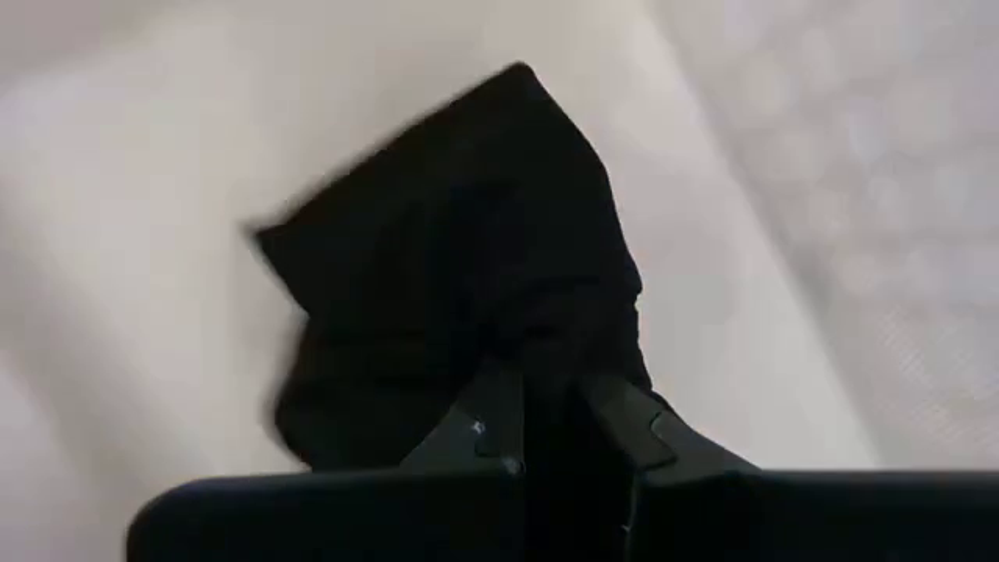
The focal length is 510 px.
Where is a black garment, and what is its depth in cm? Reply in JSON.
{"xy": [453, 263], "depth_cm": 14.7}
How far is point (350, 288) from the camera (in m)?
0.155
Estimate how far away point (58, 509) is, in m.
0.162
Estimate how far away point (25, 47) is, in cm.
16.3
